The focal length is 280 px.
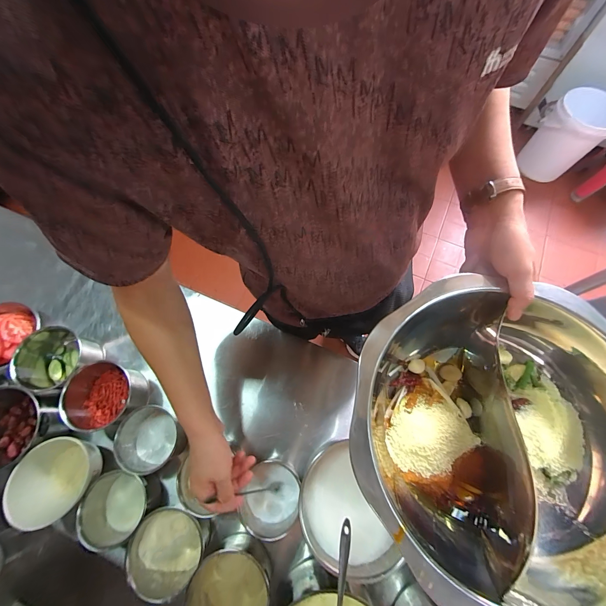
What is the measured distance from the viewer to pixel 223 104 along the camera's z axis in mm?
179

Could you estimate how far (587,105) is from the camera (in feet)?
5.13

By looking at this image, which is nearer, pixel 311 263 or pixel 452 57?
pixel 452 57

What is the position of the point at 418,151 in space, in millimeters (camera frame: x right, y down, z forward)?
(109, -142, 266)

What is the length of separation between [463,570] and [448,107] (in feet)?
1.55

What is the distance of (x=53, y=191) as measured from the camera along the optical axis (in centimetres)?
18.8

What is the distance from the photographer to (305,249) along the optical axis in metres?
0.32

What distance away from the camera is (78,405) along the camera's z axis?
0.60 meters

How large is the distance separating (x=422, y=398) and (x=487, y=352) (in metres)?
0.14

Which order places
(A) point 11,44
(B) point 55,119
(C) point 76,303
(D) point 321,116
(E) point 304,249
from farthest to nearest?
(C) point 76,303
(E) point 304,249
(D) point 321,116
(B) point 55,119
(A) point 11,44

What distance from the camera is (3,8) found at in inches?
4.85

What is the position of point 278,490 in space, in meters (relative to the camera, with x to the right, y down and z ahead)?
(-0.049, 0.371, 0.559)

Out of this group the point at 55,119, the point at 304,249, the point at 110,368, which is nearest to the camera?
the point at 55,119

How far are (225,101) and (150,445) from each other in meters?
0.66

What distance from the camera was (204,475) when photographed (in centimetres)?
42.2

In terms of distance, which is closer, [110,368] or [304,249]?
[304,249]

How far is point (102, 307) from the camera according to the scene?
723 millimetres

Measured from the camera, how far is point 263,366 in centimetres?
69.4

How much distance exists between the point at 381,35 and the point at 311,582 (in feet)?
2.46

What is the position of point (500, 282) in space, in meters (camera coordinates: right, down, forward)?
(0.258, -0.027, 0.369)

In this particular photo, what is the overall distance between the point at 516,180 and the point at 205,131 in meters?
0.37

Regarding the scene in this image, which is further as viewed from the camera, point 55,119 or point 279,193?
point 279,193

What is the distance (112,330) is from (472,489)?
0.79 metres
